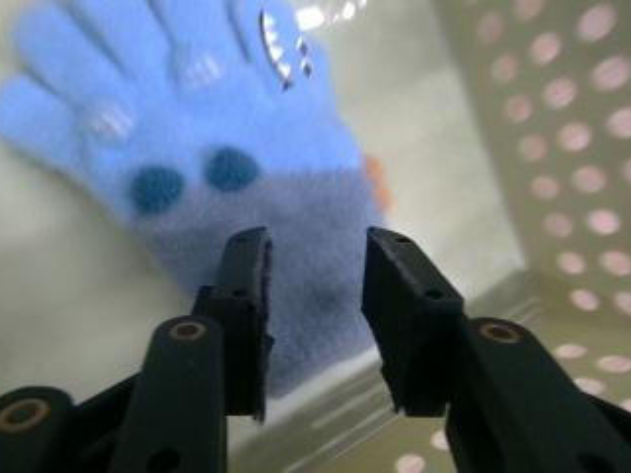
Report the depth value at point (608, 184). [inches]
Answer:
about 5.6 in
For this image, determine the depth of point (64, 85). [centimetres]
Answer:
about 11.0 cm
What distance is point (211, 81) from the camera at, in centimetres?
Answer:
about 11.9 cm
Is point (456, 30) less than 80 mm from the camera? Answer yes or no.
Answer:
no
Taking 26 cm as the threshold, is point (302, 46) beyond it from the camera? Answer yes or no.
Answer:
no
